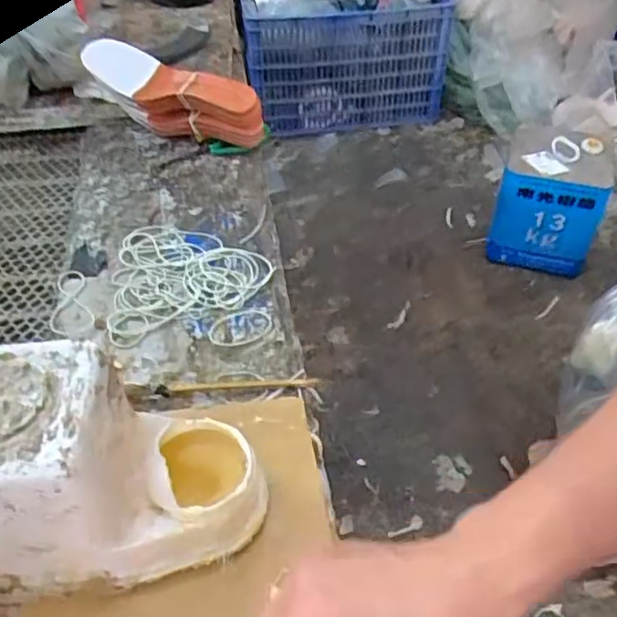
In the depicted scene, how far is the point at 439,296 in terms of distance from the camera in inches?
67.66

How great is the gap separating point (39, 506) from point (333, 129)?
2.024 m

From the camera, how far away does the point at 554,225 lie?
1.694m

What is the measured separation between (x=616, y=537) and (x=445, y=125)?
7.224 feet

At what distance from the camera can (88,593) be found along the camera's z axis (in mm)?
398

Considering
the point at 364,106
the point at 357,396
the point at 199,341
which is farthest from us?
the point at 364,106

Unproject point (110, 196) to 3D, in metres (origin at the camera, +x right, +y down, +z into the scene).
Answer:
(-0.238, -0.135, 0.792)

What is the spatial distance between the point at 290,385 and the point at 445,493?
0.835 m

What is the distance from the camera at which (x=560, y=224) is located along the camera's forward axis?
1688 millimetres

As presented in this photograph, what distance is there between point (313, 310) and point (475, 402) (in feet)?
1.483

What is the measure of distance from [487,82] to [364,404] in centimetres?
118.8

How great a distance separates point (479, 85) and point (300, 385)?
176.7cm

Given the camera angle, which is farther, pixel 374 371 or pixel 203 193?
pixel 374 371

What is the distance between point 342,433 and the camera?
1397mm

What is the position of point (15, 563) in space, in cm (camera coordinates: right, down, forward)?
(-17.1, 14.9, 38.4)

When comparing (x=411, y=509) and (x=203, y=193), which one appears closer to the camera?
(x=203, y=193)

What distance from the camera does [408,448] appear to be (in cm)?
140.3

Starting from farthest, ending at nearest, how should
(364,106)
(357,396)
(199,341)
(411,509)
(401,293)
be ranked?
(364,106)
(401,293)
(357,396)
(411,509)
(199,341)

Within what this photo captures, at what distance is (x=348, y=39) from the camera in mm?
1962

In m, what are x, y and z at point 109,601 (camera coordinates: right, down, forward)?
(-0.120, 0.176, 0.396)

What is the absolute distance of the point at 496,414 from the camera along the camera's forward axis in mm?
1467

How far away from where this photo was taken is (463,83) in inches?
88.55

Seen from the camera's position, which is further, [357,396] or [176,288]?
[357,396]
